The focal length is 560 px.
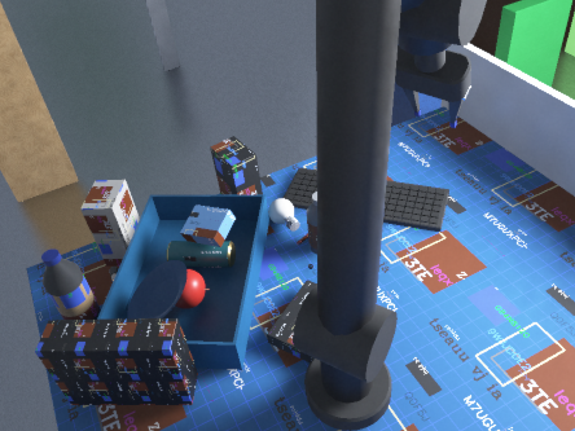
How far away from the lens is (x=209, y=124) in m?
2.858

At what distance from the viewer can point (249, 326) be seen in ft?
3.428

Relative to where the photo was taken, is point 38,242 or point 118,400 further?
point 38,242

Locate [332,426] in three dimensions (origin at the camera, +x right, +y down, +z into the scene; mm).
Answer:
(70, 331, 891)

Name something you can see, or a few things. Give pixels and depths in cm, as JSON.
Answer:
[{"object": "plate", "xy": [158, 291], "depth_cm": 105.5}, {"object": "bottle", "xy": [69, 287], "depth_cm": 100.6}, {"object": "can", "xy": [202, 254], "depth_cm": 113.4}, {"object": "box", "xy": [236, 167], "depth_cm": 118.0}]

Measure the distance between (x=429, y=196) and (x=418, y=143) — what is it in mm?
223

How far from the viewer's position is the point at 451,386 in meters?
0.928

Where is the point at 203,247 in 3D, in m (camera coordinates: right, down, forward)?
(-0.169, 0.065, 1.138)

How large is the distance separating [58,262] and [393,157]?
0.803m

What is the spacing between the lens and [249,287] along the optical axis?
1044mm

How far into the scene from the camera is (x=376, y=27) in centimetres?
51.5

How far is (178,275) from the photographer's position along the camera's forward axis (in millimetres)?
1043

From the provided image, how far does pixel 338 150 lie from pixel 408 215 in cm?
64.5

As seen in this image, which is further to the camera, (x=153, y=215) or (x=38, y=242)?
(x=38, y=242)

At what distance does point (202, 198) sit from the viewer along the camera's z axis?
1.230 m

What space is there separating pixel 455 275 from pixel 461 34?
61.4 cm

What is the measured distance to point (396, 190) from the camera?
126.6 centimetres
